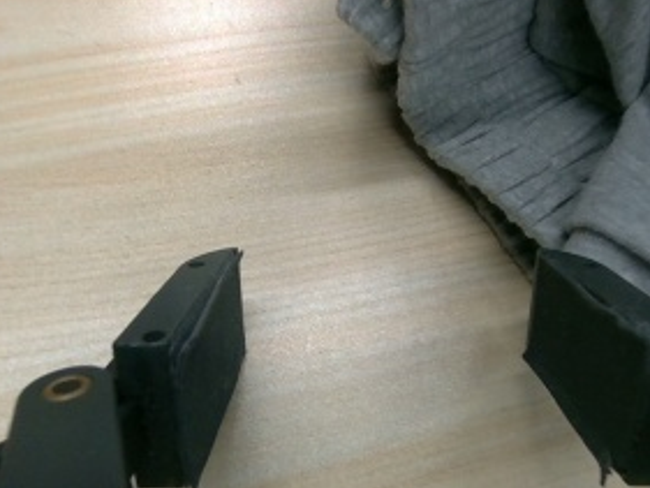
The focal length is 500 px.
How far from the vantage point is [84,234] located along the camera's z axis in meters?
0.117

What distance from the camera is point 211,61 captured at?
0.480 ft

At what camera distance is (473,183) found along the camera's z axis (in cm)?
11.5

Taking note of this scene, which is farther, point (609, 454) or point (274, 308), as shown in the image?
point (274, 308)

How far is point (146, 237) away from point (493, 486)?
0.304ft

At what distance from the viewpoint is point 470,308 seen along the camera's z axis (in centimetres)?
11.7

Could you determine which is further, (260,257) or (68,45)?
(68,45)

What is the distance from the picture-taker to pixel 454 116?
12.1cm

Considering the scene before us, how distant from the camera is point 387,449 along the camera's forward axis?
0.101m

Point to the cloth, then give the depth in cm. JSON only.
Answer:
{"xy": [646, 144], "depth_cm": 10.4}

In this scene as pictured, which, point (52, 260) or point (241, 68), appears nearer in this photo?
point (52, 260)

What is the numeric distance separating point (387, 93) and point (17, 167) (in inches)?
3.88

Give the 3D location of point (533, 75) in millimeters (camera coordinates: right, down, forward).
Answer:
(52, -42, 123)

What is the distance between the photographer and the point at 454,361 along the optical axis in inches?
4.36

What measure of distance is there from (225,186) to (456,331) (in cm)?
6.6

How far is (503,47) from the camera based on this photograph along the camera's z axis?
0.114 metres

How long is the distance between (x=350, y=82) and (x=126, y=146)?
0.065 metres

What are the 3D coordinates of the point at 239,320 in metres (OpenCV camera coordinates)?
(-0.015, 0.014, 0.090)
